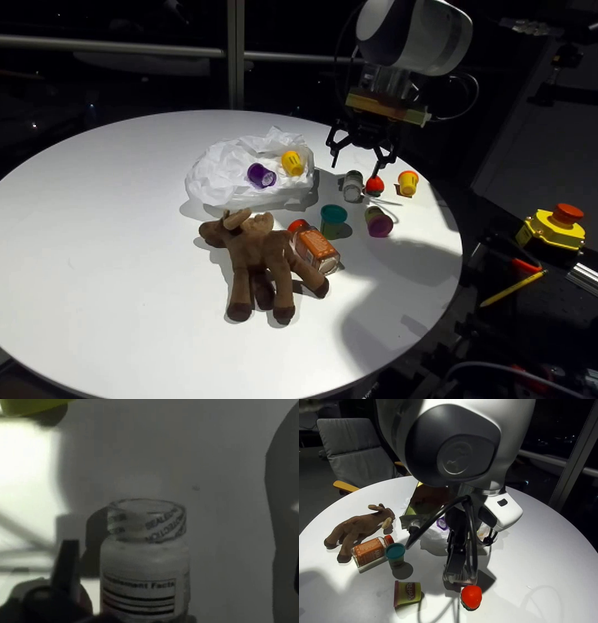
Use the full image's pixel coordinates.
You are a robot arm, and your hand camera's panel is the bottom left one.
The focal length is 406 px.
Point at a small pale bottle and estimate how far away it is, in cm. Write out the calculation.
Location: (145, 562)
Edge pixels: (99, 573), (189, 573)
Apparent size = 189 - 99 = 90 px
Real size ~ 4.3 cm
Distance = focal length * real size / apparent size = 406 * 4.3 / 90 = 19.4 cm
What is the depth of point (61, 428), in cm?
21.8
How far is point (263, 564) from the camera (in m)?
0.243
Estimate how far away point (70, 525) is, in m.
0.230
